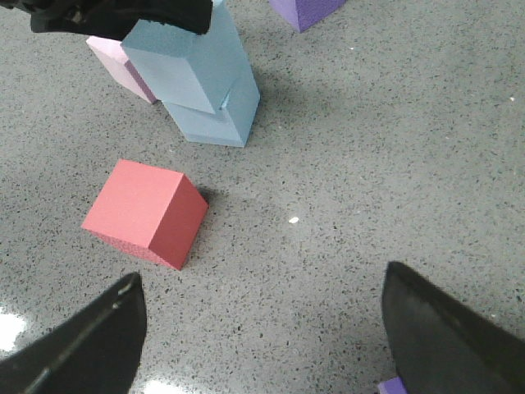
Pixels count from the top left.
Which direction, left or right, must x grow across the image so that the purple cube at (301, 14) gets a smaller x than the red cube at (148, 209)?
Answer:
left
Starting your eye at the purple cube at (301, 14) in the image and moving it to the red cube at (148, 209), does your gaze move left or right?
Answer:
left
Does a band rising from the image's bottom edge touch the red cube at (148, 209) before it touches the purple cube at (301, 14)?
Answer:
yes
